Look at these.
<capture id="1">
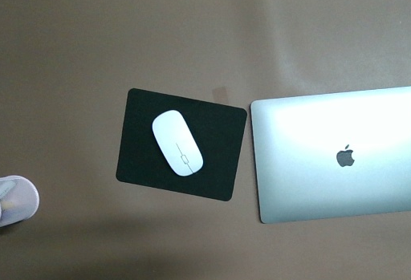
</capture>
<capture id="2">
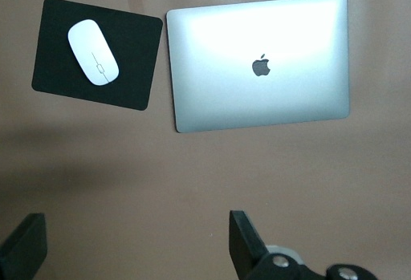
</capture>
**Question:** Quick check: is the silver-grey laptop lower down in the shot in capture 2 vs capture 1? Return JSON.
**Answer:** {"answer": "no"}

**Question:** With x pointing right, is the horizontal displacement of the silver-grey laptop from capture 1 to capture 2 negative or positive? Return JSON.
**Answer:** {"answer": "negative"}

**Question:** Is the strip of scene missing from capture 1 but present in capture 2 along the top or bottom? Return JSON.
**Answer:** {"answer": "bottom"}

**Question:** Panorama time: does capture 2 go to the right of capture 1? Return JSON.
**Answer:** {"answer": "yes"}

